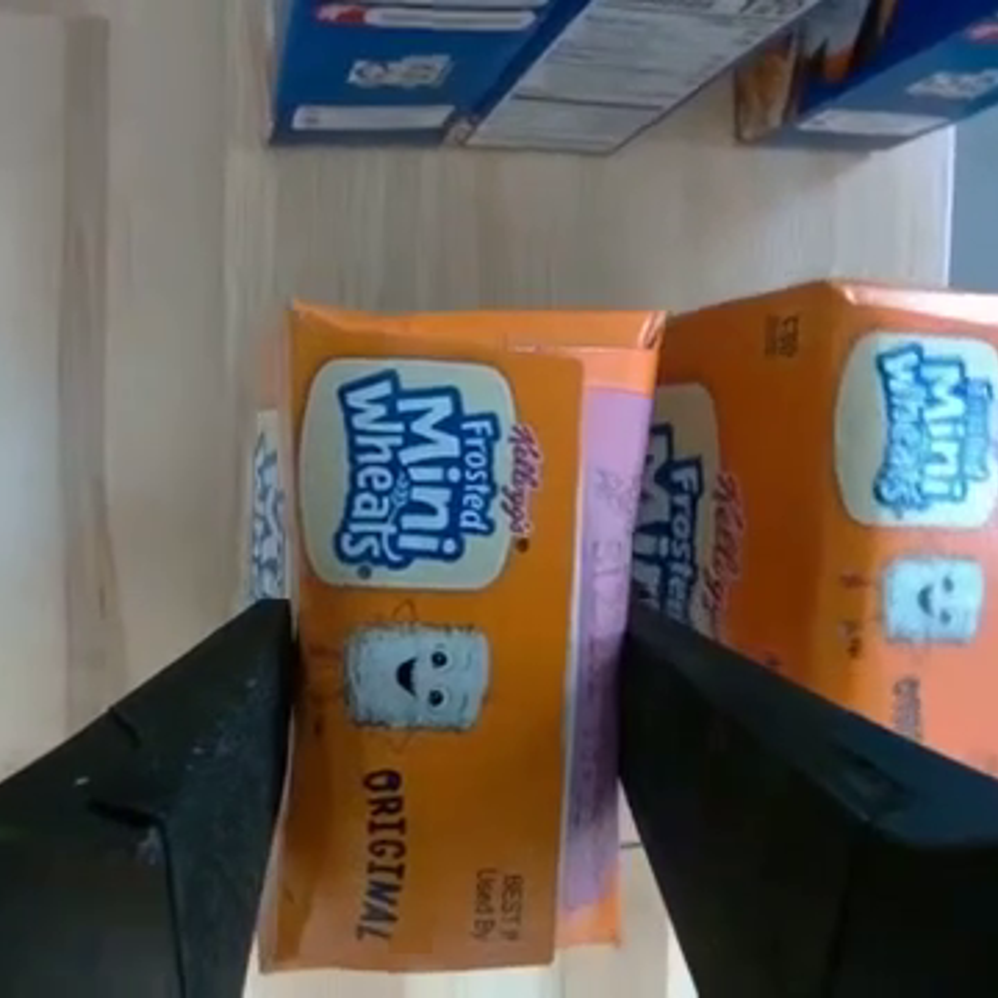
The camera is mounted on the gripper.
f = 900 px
In the plane perpendicular to the gripper's axis, the tool must move to align with the orange cereal boxes at column 458, row 625 by 3 mm left and 11 mm up.
The range from the camera to the orange cereal boxes at column 458, row 625 is 91 mm.
